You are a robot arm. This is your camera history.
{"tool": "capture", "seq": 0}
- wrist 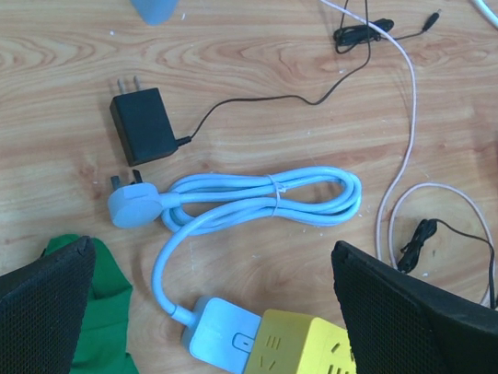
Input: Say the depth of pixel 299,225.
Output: 35.3 cm.
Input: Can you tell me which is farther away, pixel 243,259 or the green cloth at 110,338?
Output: Pixel 243,259.
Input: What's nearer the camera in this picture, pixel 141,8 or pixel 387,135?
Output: Pixel 141,8.
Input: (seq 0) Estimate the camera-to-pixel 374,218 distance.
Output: 39.2 cm.
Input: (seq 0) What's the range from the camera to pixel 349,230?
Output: 37.7 cm.
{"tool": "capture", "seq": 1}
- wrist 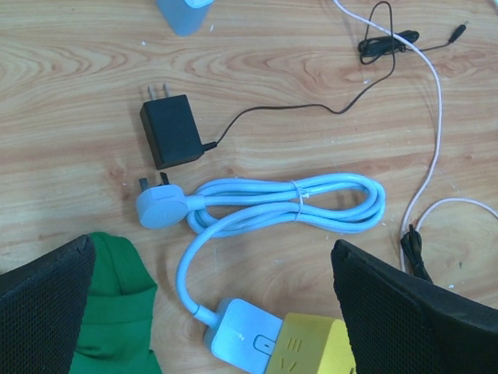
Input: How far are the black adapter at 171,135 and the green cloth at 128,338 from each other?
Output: 14.5 cm.
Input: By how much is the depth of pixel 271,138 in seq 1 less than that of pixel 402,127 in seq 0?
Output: 7.4 cm.
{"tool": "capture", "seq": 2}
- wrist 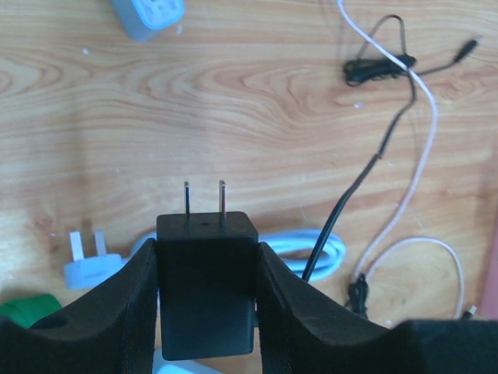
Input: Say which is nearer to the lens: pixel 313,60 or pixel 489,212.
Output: Pixel 313,60.
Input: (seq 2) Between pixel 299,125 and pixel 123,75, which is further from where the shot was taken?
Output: Pixel 299,125.
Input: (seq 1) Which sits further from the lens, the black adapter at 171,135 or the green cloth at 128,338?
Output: The black adapter.
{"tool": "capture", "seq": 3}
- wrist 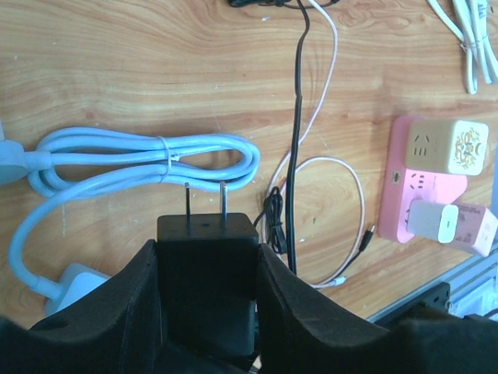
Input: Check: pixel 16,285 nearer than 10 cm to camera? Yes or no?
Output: No.
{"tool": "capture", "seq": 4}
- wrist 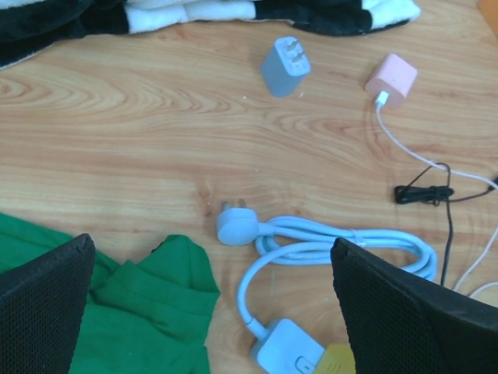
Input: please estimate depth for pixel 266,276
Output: 35.9 cm.
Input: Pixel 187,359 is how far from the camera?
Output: 28.5 cm.
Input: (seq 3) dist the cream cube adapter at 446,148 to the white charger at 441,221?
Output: 8.3 cm.
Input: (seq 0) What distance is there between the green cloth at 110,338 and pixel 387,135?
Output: 32.2 cm.
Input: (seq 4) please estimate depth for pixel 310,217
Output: 39.1 cm.
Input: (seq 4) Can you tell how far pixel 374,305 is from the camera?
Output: 11.2 cm.
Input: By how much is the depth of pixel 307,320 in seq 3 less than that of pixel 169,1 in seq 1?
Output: 24.0 cm.
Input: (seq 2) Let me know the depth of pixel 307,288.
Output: 9.7 cm.
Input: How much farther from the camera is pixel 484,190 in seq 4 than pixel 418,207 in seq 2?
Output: 7.0 cm.
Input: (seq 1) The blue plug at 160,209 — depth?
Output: 27.3 cm.
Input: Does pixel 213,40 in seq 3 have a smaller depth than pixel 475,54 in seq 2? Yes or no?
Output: Yes.
